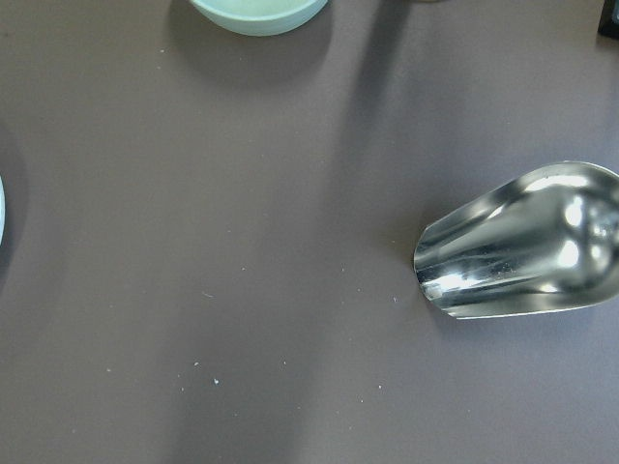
range to the spot at column 595, row 299 (centimeters) = 31.2
measured depth of the spot at column 33, row 133 (centimeters) = 35.6
the spot at column 62, row 304 ↔ the spot at column 437, row 329 distance (centimeters) = 28.2
sensor-to-spot at column 62, row 304 distance (centimeters) = 33.7
the spot at column 33, row 133 to the spot at column 151, row 372 dist (centimeters) = 21.2
depth to the spot at column 81, row 56 (centimeters) = 36.5
true distance the spot at column 242, row 117 to the spot at column 595, row 299 (centimeters) = 29.1
camera range to the spot at column 242, row 117 (centimeters) = 35.5
